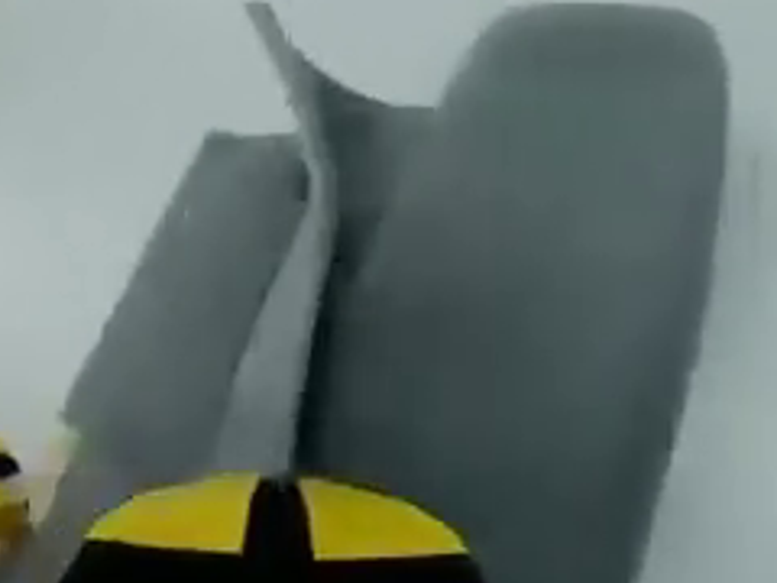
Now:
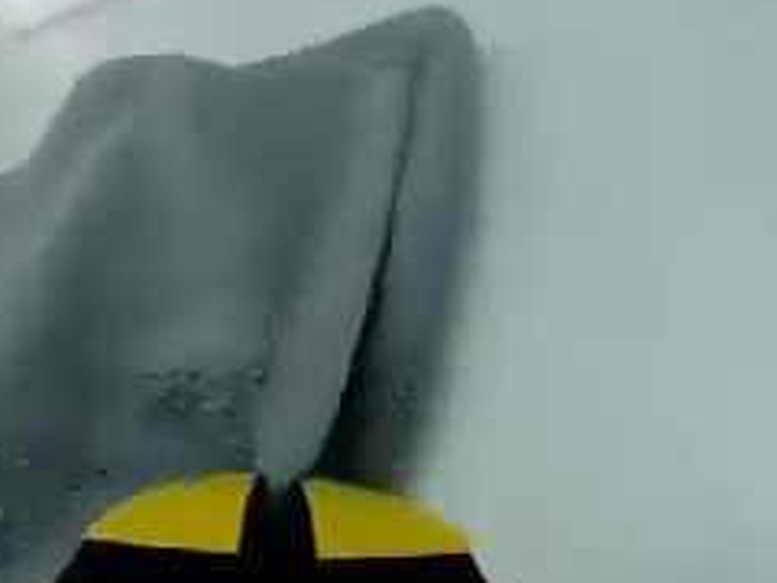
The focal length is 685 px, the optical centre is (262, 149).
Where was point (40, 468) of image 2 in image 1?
out of view
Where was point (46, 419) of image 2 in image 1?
out of view
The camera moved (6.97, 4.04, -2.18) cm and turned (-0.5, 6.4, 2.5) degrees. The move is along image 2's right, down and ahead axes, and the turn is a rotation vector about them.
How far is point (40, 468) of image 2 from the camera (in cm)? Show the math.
Same point in image 1: out of view, so can't triangulate
Estimated depth ≈ 11.7 cm
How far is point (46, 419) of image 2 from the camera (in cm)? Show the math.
Same point in image 1: out of view, so can't triangulate
Estimated depth ≈ 12.1 cm
